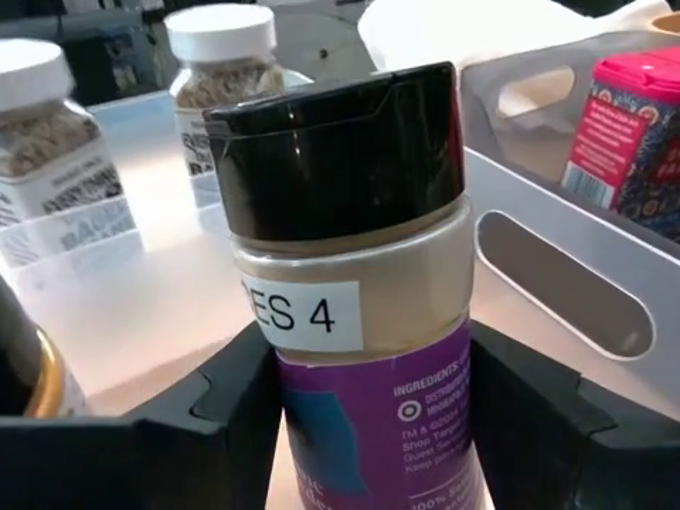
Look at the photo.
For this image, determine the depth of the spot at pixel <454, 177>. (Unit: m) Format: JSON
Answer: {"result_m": 0.072}
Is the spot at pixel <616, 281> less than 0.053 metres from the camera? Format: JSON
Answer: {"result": false}
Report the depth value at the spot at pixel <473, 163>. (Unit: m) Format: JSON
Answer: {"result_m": 0.144}
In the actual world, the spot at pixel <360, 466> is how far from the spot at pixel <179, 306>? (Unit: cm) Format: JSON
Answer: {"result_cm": 11.1}
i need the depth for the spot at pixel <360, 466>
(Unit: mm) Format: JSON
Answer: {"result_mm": 79}
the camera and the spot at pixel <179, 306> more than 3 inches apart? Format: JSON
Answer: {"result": true}
